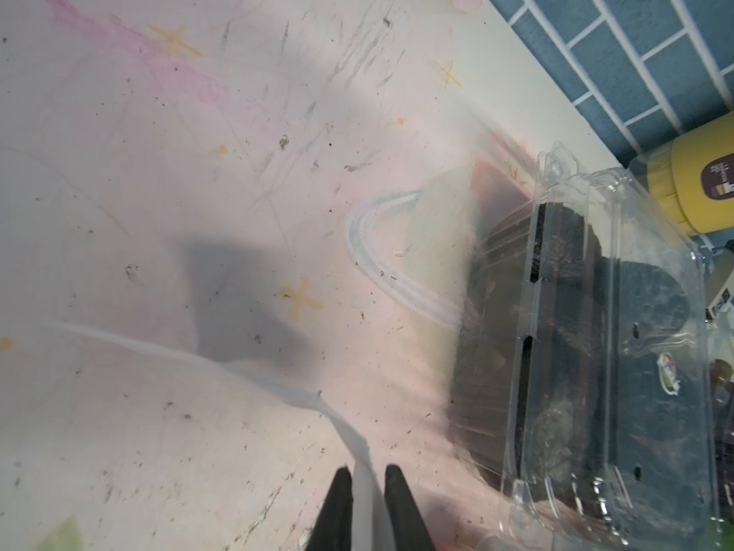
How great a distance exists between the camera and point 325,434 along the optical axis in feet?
0.526

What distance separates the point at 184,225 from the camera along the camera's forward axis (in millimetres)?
147

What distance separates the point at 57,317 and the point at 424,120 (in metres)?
0.238

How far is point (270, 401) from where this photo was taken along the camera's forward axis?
0.495ft

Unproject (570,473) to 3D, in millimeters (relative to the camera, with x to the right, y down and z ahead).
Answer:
(88, 80, 128)

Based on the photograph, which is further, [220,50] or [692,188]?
[692,188]

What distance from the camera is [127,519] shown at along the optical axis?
118 millimetres

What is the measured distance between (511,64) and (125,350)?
0.383 metres

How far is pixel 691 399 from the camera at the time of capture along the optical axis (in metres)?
0.172

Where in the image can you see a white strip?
[361, 470]

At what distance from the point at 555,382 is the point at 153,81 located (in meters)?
0.235

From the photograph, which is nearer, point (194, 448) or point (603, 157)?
point (194, 448)

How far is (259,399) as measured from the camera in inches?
5.85

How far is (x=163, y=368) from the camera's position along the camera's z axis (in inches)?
5.23

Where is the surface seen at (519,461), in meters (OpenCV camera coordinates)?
(0.071, 0.081, 0.138)

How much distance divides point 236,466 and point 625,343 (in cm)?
19.7

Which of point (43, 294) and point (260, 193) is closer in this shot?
point (43, 294)

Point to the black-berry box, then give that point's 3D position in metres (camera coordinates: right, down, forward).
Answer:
(605, 357), at (0.114, 0.037, 0.145)

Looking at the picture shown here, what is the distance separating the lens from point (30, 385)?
11.3 cm
